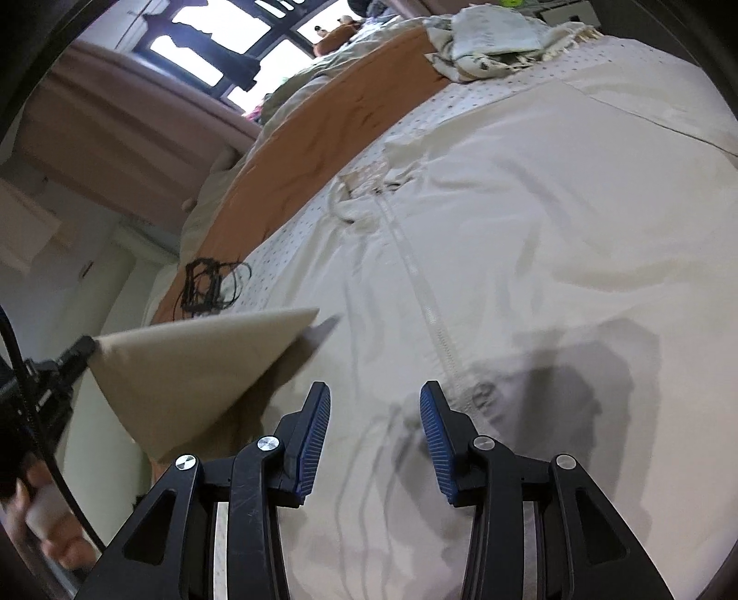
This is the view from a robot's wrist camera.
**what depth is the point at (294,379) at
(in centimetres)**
About 30.5 centimetres from the camera.

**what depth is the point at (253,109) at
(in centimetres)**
About 135.7 centimetres from the camera.

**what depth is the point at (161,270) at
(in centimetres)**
About 116.0 centimetres from the camera.

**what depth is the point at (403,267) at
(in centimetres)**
About 27.2 centimetres from the camera.

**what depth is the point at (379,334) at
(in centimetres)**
About 24.8 centimetres from the camera.

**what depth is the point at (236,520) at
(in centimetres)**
About 4.9 centimetres from the camera.

